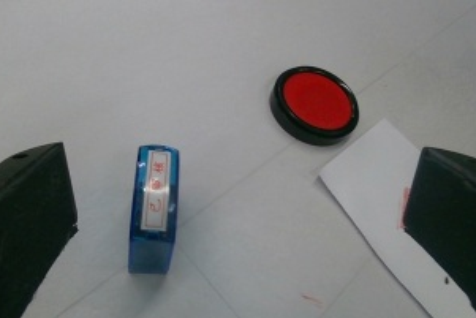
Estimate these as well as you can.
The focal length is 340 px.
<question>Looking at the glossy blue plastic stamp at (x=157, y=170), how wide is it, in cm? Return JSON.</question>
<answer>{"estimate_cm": 1.8}</answer>
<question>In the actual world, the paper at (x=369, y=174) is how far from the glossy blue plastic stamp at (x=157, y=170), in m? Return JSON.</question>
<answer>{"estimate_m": 0.168}</answer>
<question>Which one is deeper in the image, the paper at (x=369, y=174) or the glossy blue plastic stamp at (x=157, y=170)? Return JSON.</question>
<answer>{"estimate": "paper"}</answer>
